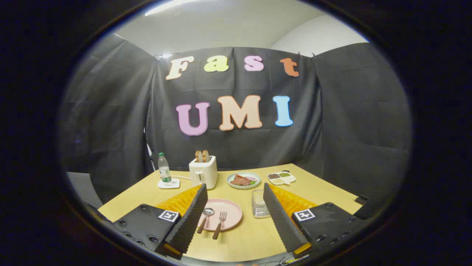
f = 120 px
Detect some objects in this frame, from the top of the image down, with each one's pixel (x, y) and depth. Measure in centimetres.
- colourful foam letter: [218, 63]; 91.7 cm
- colourful foam letter: [253, 63]; 93.9 cm
- colourful foam letter: [177, 64]; 88.8 cm
- colourful foam letter: [289, 65]; 95.2 cm
- colourful foam letter: [249, 109]; 98.0 cm
- colourful foam letter: [183, 110]; 94.3 cm
- colourful foam letter: [283, 119]; 99.9 cm
- green-capped plastic bottle: [163, 164]; 57.0 cm
- white toaster: [206, 173]; 57.9 cm
- white divided sauce dish: [251, 176]; 74.2 cm
- plate with steak: [240, 180]; 64.0 cm
- white divided sauce dish: [287, 180]; 62.3 cm
- white square coaster: [174, 183]; 63.8 cm
- pink plate: [234, 211]; 39.0 cm
- spoon: [208, 211]; 38.3 cm

